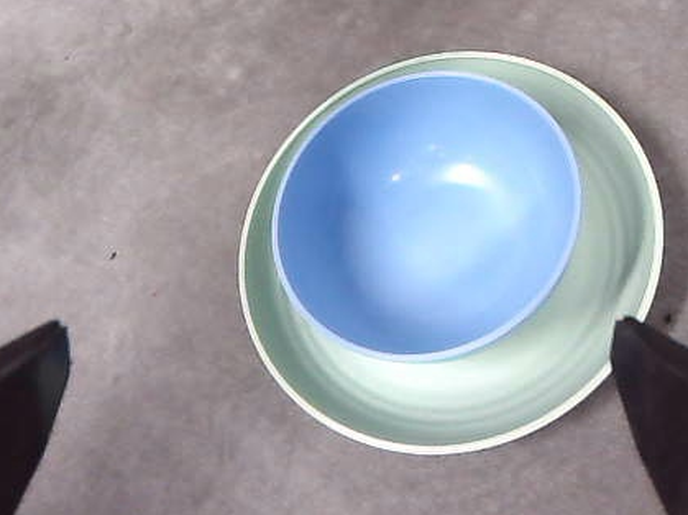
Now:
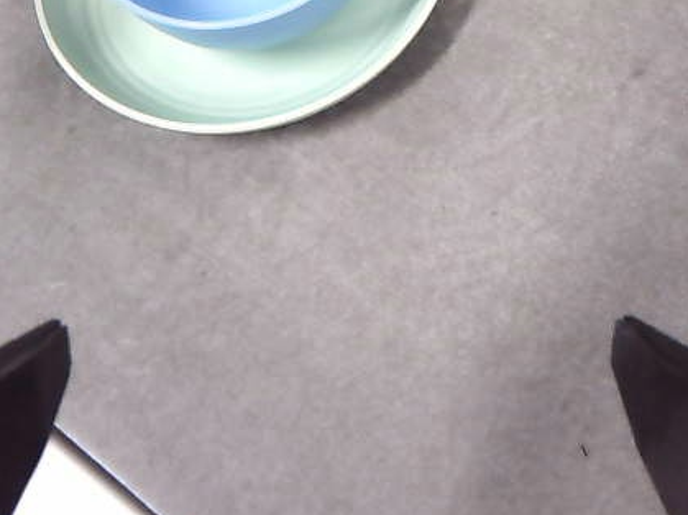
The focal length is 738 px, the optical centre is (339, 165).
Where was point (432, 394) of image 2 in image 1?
out of view
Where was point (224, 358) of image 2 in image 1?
out of view
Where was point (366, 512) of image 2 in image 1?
out of view
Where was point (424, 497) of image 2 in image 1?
out of view
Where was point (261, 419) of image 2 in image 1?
out of view
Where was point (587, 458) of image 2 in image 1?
out of view
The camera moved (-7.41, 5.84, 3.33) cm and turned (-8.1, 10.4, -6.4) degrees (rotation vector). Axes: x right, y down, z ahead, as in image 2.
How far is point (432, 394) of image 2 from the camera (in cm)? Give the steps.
In image 1: out of view, so can't triangulate
Estimated depth ≈ 28.3 cm
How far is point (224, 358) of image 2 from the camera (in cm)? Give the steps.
In image 1: out of view, so can't triangulate
Estimated depth ≈ 29.9 cm
